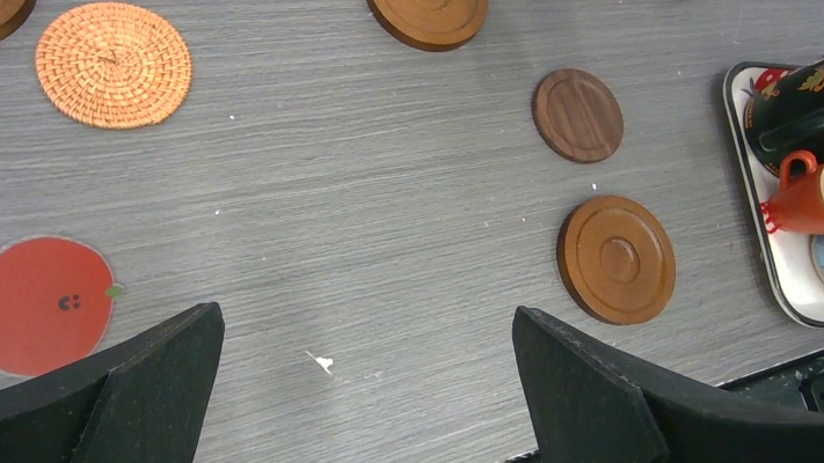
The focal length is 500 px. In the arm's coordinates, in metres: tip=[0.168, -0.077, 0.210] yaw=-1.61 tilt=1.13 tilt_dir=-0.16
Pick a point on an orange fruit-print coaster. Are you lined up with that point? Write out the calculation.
Orange fruit-print coaster: at (42, 288)
Spot straight below the gripper: (294, 350)
Gap right in the image ≈ -0.157 m
Gap up in the image ≈ 0.035 m
Image right, in the arm's axes = (cos(yaw), sin(yaw)) = (cos(-1.61), sin(-1.61)) = (-0.039, -0.999)
Image up, in the arm's axes = (-sin(yaw), cos(yaw)) = (0.999, -0.039)
Move = gap right · image right + gap up · image up = -0.157 · (-0.039, -0.999) + 0.035 · (0.999, -0.039) = (0.041, 0.155) m
New position = tip + move = (0.168, -0.077) + (0.041, 0.155) = (0.209, 0.078) m
Length of the move = √(0.041² + 0.155²) = 0.160 m
Lined up (within 0.02 m)? 0.160 ≥ 0.02, so no
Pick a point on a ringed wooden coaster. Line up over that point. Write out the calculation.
Ringed wooden coaster: at (615, 256)
Spot straight below the gripper: (294, 350)
Gap right in the image ≈ 0.262 m
Gap up in the image ≈ 0.080 m
Image right, in the arm's axes = (cos(yaw), sin(yaw)) = (cos(-1.61), sin(-1.61)) = (-0.039, -0.999)
Image up, in the arm's axes = (-sin(yaw), cos(yaw)) = (0.999, -0.039)
Move = gap right · image right + gap up · image up = 0.262 · (-0.039, -0.999) + 0.080 · (0.999, -0.039) = (0.070, -0.265) m
New position = tip + move = (0.168, -0.077) + (0.070, -0.265) = (0.238, -0.342) m
Length of the move = √(0.070² + (-0.265)²) = 0.274 m
Lined up before moving (within 0.02 m)? 0.274 ≥ 0.02, so no
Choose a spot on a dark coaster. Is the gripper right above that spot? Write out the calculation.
Dark coaster: at (575, 105)
Spot straight below the gripper: (294, 350)
Gap right in the image ≈ 0.237 m
Gap up in the image ≈ 0.216 m
Image right, in the arm's axes = (cos(yaw), sin(yaw)) = (cos(-1.61), sin(-1.61)) = (-0.039, -0.999)
Image up, in the arm's axes = (-sin(yaw), cos(yaw)) = (0.999, -0.039)
Move = gap right · image right + gap up · image up = 0.237 · (-0.039, -0.999) + 0.216 · (0.999, -0.039) = (0.207, -0.245) m
New position = tip + move = (0.168, -0.077) + (0.207, -0.245) = (0.375, -0.322) m
Length of the move = √(0.207² + (-0.245)²) = 0.321 m
Lined up (within 0.02 m)? 0.321 ≥ 0.02, so no
